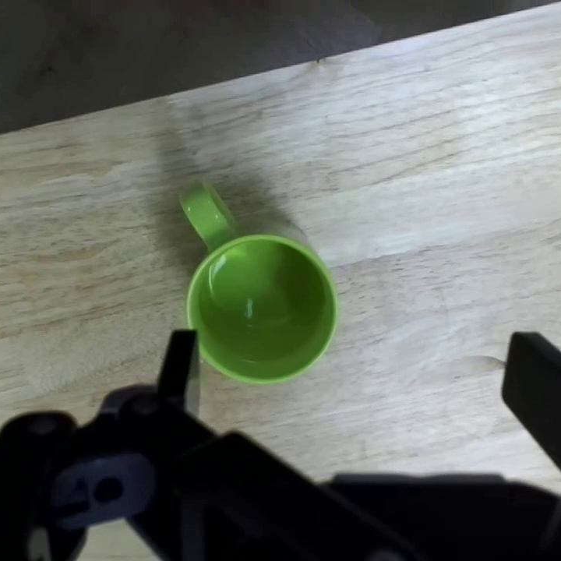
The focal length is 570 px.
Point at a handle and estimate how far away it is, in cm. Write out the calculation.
Pixel: (205, 209)
Endpoints: (190, 188), (225, 241)
Size in pixels = sqrt((225 - 190)**2 + (241 - 188)**2) = 64 px
True size ~ 3.7 cm
Distance from the camera = focal length * true size / size in pixels = 570 * 3.7 / 64 = 33.0 cm
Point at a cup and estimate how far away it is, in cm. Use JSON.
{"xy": [261, 294], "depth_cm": 39.9}
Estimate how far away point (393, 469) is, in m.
0.443
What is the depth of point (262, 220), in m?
0.395
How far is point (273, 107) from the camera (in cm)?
38.1
